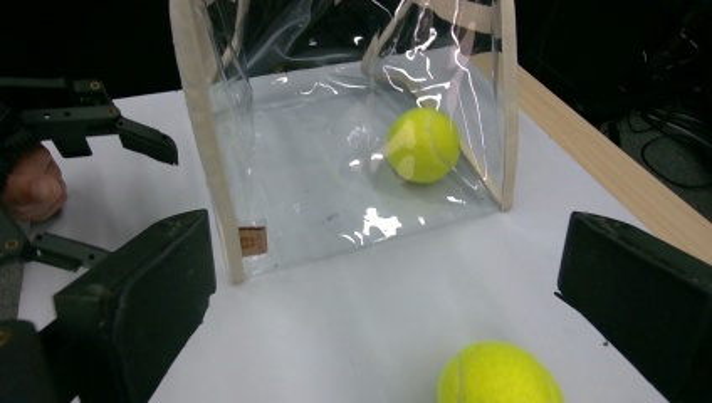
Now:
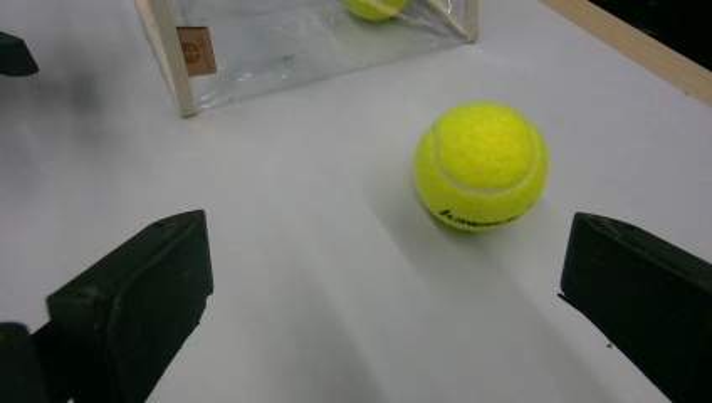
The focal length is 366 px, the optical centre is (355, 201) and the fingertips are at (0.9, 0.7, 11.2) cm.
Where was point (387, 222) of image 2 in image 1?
out of view
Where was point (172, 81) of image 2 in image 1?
[227, 261]
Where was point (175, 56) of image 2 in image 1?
[233, 245]
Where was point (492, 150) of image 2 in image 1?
out of view
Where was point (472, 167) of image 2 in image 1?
out of view
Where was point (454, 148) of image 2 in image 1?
out of view
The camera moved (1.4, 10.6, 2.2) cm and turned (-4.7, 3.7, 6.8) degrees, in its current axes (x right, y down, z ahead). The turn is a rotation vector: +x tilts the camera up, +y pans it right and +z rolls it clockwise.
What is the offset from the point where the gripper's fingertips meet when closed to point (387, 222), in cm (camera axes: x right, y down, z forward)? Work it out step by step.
Same point in image 1: out of view, so can't triangulate
Estimated depth ≈ 20.7 cm
Right of the camera = (x - centre x) * depth / focal length = (387 - 355) * 20.7 / 366 = 1.8 cm
Down from the camera = (y - centre y) * depth / focal length = (222 - 201) * 20.7 / 366 = 1.2 cm
From the fingertips = (right, down, depth) - fingertips = (1.8, 1.2, 20.7) - (0.9, 0.7, 11.2) = (0.9, 0.5, 9.5) cm
If I closed now, would that point be between the fingertips? no
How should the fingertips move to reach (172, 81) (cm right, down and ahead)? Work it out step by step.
Same point in image 1: (227, 261)
Lens distortion: small
Corrected for the turn = (227, 261) rotated by (4.7, -3.7, -6.8) degrees = (208, 248)
Shift in y = 248 - 81 = 167 px
Pixels from centre = 248 - 201 = 47 px
Depth = (focal length * move down - pixels from centre * move ahead) / shift = (366 * 10.6 - 47 * 2.2) / 167 = (3879.6 - 103.4) / 167 = 3776.2 / 167 = 22.6 cm
Right of the camera = (x - centre x) * depth / focal length = (172 - 355) * 22.6 / 366 = -11.3 cm
Down from the camera = (y - centre y) * depth / focal length = (81 - 201) * 22.6 / 366 = -7.4 cm
From the fingertips = (right, down, depth) - fingertips = (-11.3, -7.4, 22.6) - (0.9, 0.7, 11.2) = (-12.2, -8.1, 11.4) cm
If I closed now, would that point be between the fingertips? no
